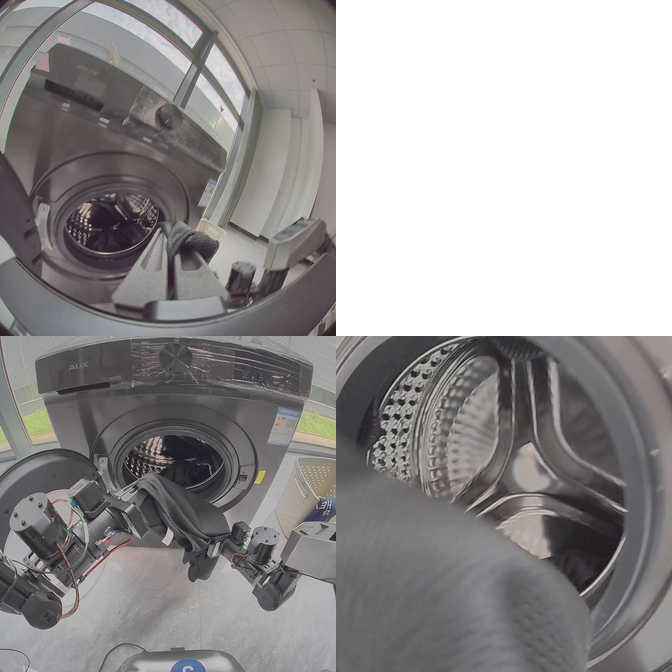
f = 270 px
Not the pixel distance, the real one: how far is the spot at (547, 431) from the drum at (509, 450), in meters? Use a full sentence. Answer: A straight line from the spot at (547, 431) to the drum at (509, 450) would be 0.069 metres long.
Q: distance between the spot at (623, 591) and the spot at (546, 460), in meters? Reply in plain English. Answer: Straight-line distance, the spot at (623, 591) to the spot at (546, 460): 0.307 metres.
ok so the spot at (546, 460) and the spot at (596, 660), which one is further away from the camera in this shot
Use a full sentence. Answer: From the camera's viewpoint, the farther of the spot at (546, 460) and the spot at (596, 660) is the spot at (546, 460).
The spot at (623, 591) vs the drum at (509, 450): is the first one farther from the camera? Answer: no
